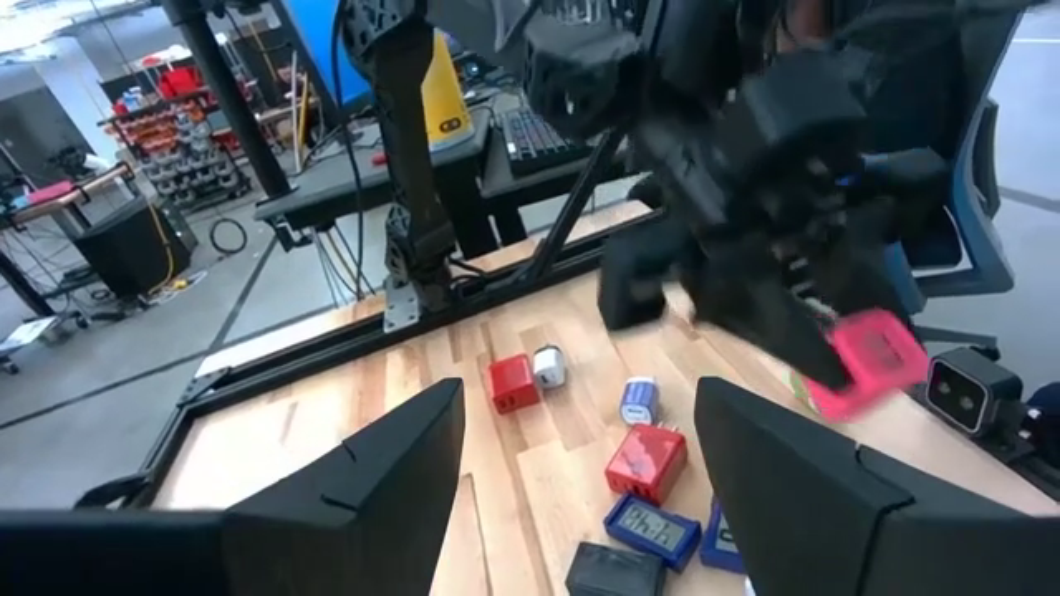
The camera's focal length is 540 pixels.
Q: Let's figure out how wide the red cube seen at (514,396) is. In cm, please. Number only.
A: 4.3
